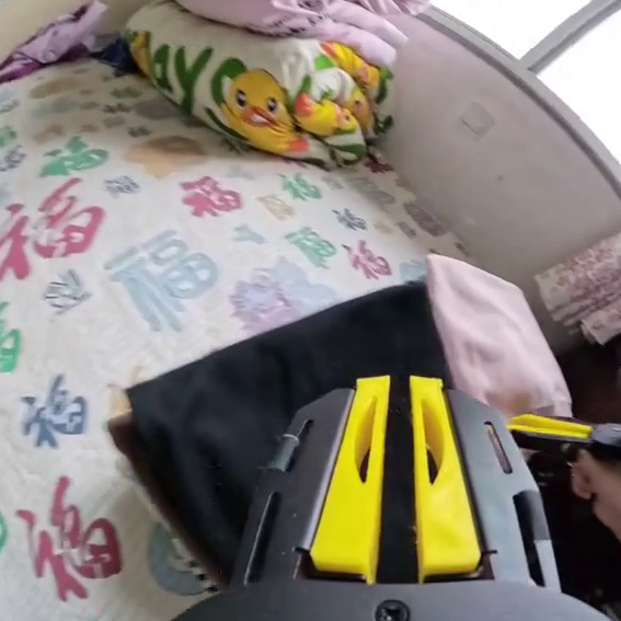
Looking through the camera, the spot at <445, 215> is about 1.007 m away.
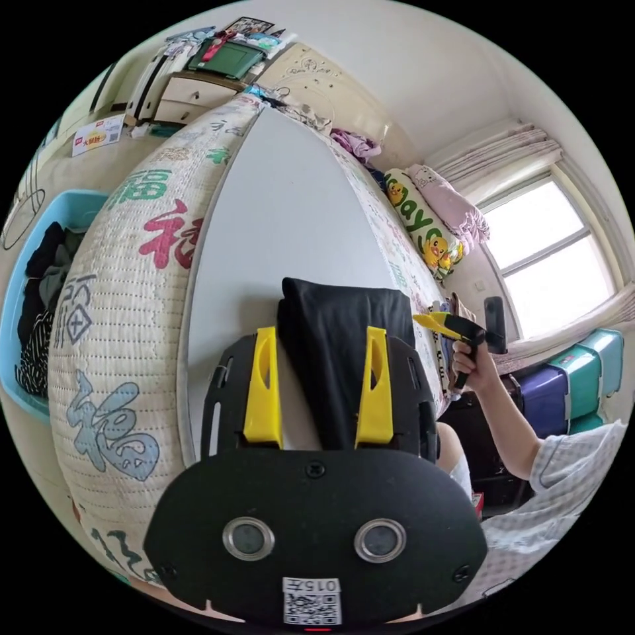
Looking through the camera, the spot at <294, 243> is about 0.273 m away.
